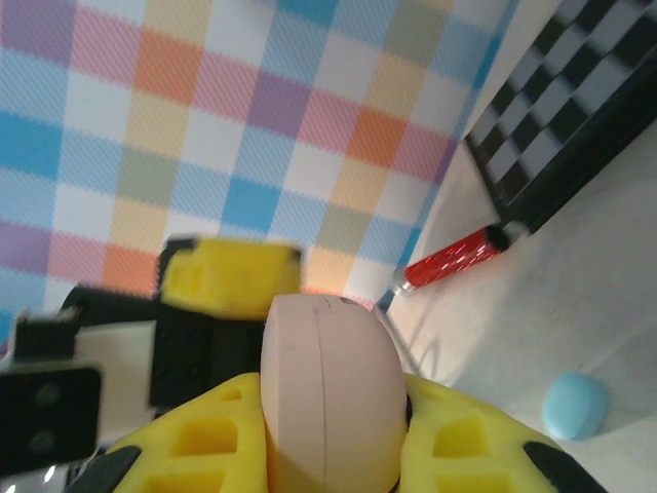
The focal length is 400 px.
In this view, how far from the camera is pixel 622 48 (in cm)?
35.5

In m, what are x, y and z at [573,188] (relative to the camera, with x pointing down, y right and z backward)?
(-0.061, 0.256, -0.411)

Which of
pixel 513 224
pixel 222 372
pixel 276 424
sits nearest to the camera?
pixel 276 424

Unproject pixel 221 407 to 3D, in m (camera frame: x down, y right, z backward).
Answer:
(0.030, -0.019, -0.075)

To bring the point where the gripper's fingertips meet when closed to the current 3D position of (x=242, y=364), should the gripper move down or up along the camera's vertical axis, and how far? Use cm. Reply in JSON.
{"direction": "down", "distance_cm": 2.0}

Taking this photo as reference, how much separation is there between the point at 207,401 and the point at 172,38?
64.8 cm

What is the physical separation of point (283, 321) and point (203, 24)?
0.643 metres

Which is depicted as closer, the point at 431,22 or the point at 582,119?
the point at 582,119

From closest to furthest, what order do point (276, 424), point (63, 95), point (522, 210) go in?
1. point (276, 424)
2. point (522, 210)
3. point (63, 95)

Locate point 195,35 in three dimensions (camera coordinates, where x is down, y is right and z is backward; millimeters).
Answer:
(-316, -190, -595)

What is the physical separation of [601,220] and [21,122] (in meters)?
0.770

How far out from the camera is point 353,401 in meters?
0.068

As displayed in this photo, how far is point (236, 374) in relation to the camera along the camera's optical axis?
19.2 centimetres

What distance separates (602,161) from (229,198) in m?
0.530

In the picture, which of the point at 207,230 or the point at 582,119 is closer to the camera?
the point at 582,119

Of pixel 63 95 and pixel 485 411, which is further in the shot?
pixel 63 95

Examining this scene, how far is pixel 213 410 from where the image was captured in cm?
7.4

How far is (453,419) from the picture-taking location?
70 mm

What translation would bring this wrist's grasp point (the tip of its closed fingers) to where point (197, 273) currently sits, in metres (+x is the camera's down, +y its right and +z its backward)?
(-0.026, -0.044, -0.043)

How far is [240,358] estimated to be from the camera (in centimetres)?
19.1

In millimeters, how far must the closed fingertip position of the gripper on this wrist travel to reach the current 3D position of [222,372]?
112

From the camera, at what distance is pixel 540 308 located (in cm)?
42.5

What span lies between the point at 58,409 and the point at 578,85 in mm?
481

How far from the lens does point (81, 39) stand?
22.60 inches

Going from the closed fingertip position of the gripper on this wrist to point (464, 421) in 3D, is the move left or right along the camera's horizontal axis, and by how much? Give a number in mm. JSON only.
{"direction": "right", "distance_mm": 23}

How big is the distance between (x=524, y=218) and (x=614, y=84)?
0.484ft

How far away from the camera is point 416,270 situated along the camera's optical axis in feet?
2.011
